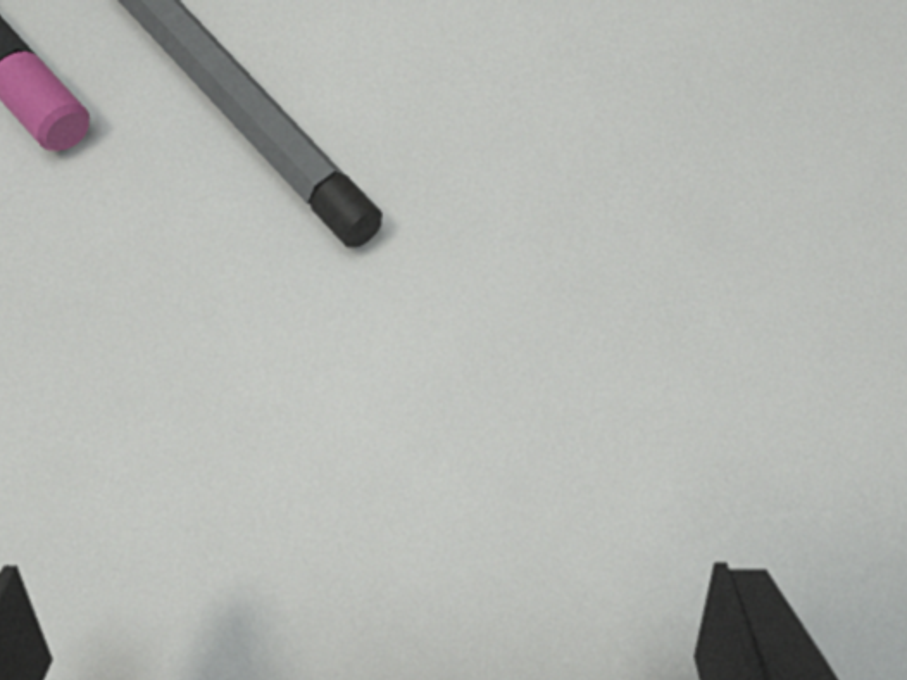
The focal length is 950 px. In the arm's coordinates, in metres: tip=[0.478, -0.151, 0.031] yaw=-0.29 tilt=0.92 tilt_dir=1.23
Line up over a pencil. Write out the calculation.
Pencil: at (261, 119)
Where the gripper would land if lowered straight down: (379, 634)
Offset right in the image ≈ -0.021 m
Offset up in the image ≈ 0.082 m
Image right, in the arm's axes = (cos(yaw), sin(yaw)) = (cos(-0.29), sin(-0.29)) = (0.958, -0.286)
Image up, in the arm's axes = (-sin(yaw), cos(yaw)) = (0.286, 0.958)
Move = offset right × image right + offset up × image up = -0.021 × (0.958, -0.286) + 0.082 × (0.286, 0.958) = (0.003, 0.085) m
New position = tip + move = (0.478, -0.151) + (0.003, 0.085) = (0.481, -0.066) m
Length of the move = √(0.003² + 0.085²) = 0.085 m
Lined up to begin with (within 0.02 m)? 0.085 ≥ 0.02, so no
